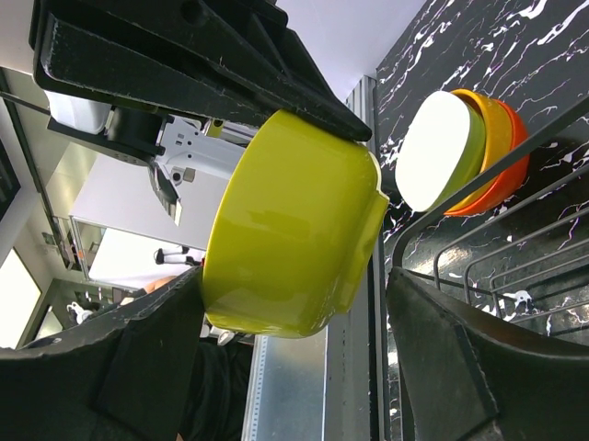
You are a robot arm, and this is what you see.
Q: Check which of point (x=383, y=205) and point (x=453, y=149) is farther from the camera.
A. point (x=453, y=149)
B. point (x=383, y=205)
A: A. point (x=453, y=149)
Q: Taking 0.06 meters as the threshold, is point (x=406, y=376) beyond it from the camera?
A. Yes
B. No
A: A. Yes
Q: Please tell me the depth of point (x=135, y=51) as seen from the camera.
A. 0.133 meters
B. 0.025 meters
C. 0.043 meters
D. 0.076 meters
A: A. 0.133 meters
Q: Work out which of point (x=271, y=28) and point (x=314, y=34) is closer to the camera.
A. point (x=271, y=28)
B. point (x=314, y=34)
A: A. point (x=271, y=28)
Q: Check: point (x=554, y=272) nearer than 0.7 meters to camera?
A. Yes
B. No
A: A. Yes
